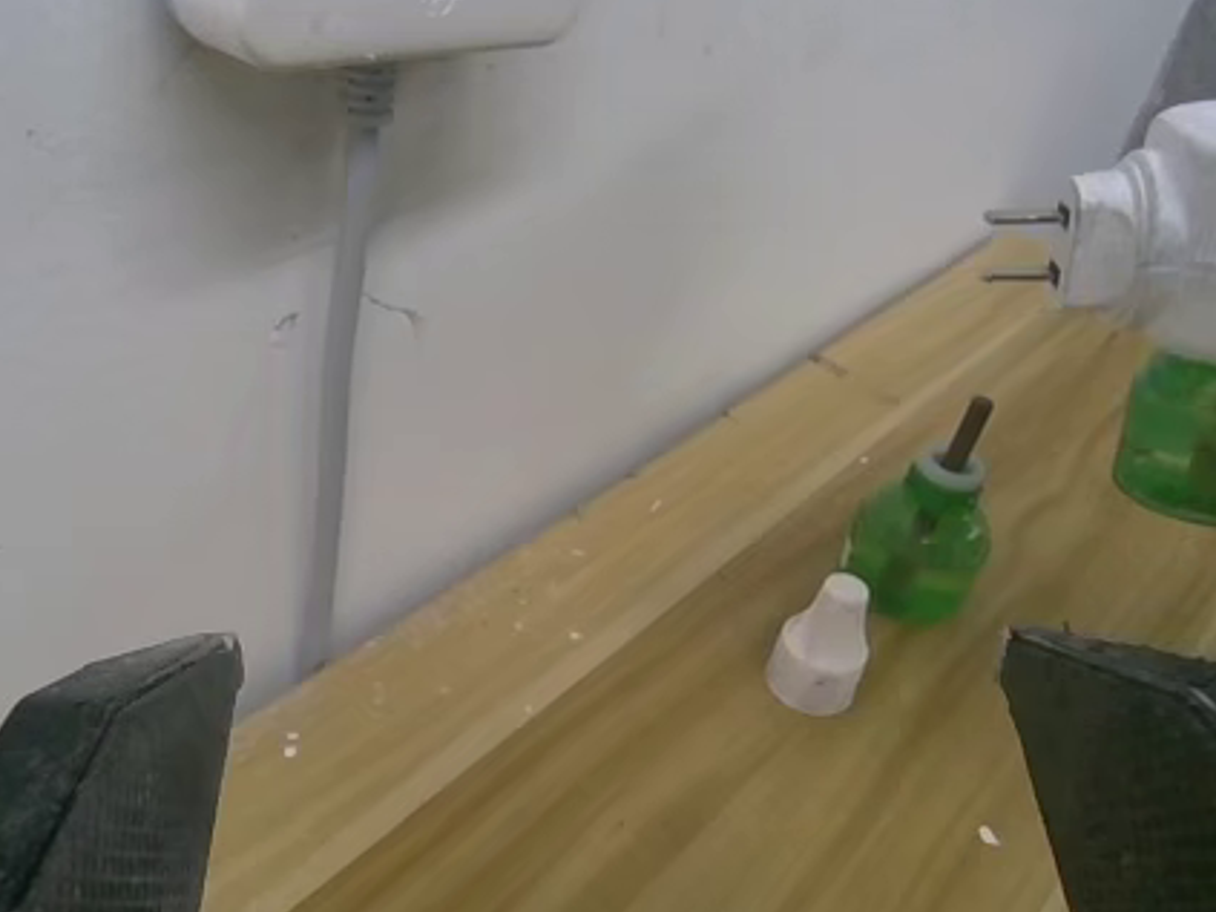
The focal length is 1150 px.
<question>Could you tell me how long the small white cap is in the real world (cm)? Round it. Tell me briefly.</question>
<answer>4 centimeters, roughly.</answer>
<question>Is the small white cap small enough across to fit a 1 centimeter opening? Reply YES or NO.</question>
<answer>NO</answer>
